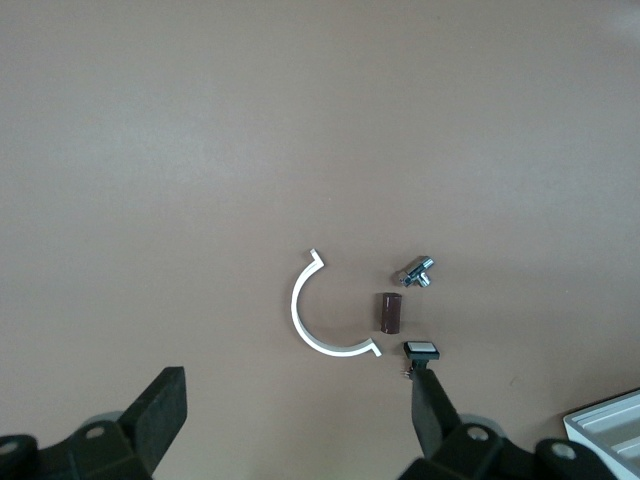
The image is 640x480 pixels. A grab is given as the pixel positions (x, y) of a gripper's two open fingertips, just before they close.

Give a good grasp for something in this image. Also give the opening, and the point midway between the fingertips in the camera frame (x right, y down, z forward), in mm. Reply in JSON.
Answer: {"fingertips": [[374, 311], [403, 312]], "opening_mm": 47, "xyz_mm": [107, 110, 626]}

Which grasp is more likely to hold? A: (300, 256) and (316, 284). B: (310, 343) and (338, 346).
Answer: A

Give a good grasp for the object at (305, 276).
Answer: [[294, 334], [311, 323]]

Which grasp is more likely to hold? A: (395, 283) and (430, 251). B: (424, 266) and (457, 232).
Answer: A

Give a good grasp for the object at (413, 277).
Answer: [[407, 260], [429, 289]]

